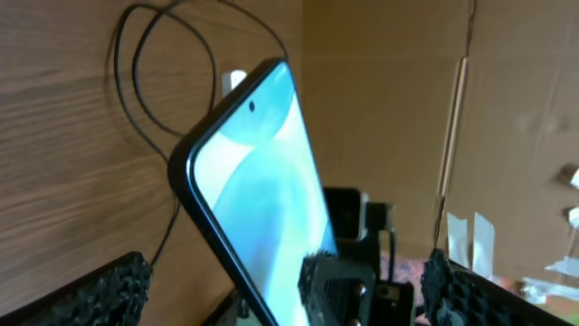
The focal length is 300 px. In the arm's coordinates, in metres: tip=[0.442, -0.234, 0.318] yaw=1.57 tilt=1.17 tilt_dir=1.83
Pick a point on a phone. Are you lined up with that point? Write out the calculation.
Phone: at (244, 179)
Going straight down, the gripper lands at: (245, 257)
Offset right in the image ~ 0.001 m
Offset up in the image ~ 0.027 m
Image right, in the arm's axes = (cos(yaw), sin(yaw)) = (cos(1.57), sin(1.57)) = (0.001, 1.000)
Image up, in the arm's axes = (-sin(yaw), cos(yaw)) = (-1.000, 0.001)
Move = offset right * image right + offset up * image up = 0.001 * (0.001, 1.000) + 0.027 * (-1.000, 0.001) = (-0.027, 0.001) m
Goal = tip + move = (0.442, -0.234) + (-0.027, 0.001) = (0.415, -0.233) m
Distance to move = sqrt((-0.027)**2 + 0.001**2) = 0.027 m
Lined up (within 0.02 m)? 0.027 >= 0.02, so no
